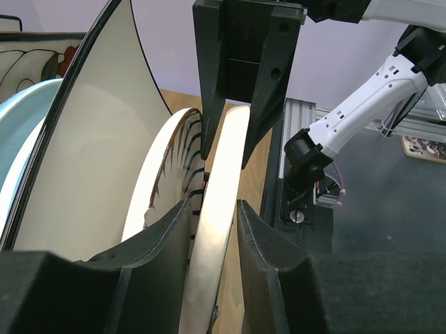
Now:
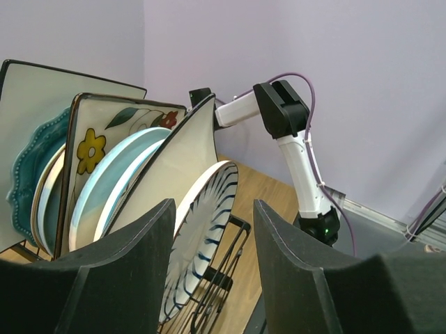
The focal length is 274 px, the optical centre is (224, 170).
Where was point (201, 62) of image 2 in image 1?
out of view
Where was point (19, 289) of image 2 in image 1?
on the gripper
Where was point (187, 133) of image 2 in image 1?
[99, 81]
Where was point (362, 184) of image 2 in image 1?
[332, 87]
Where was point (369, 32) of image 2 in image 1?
out of view
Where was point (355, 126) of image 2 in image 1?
hidden
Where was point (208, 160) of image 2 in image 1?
[154, 112]
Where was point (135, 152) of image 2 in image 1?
[17, 137]
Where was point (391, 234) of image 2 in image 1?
[368, 133]
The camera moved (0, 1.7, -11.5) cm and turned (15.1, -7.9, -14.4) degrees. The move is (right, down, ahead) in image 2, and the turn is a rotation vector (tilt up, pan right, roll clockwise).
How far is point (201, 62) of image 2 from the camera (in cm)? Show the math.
Same point in image 1: out of view, so can't triangulate
Depth: about 89.4 cm
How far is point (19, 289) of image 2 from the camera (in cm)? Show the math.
Same point in image 1: it moves with the camera, so can't triangulate
Depth: about 4.1 cm
